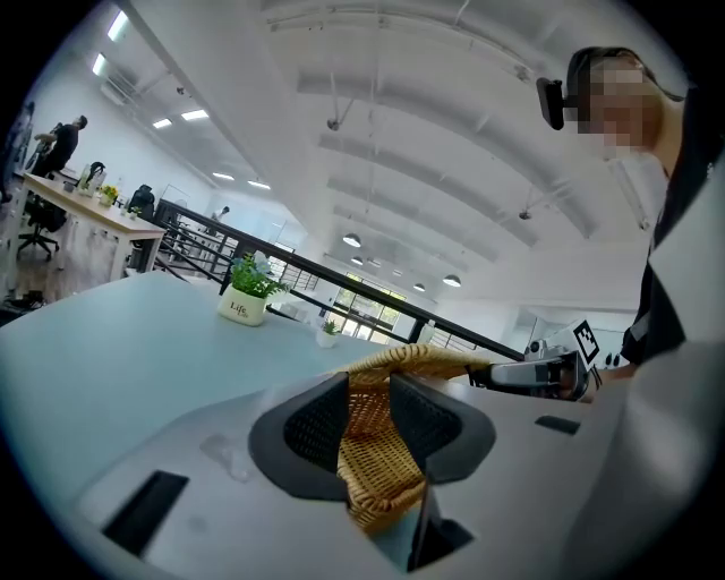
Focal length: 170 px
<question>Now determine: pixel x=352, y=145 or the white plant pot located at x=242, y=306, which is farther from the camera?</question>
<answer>pixel x=352, y=145</answer>
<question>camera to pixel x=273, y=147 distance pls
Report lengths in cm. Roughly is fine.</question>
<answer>219 cm</answer>
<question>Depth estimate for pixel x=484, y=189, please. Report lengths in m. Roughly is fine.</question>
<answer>2.65 m</answer>
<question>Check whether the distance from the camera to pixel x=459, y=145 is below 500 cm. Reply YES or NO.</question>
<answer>YES</answer>
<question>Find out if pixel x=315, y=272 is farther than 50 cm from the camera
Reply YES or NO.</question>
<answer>YES</answer>
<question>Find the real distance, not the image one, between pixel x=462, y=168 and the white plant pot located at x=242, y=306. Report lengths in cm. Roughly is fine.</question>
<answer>371 cm</answer>
